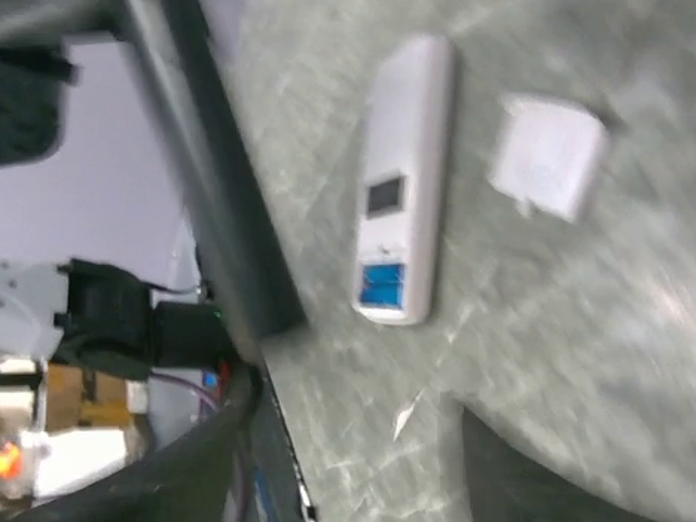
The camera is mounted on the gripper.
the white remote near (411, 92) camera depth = 270 millimeters.
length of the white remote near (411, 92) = 134 millimeters.
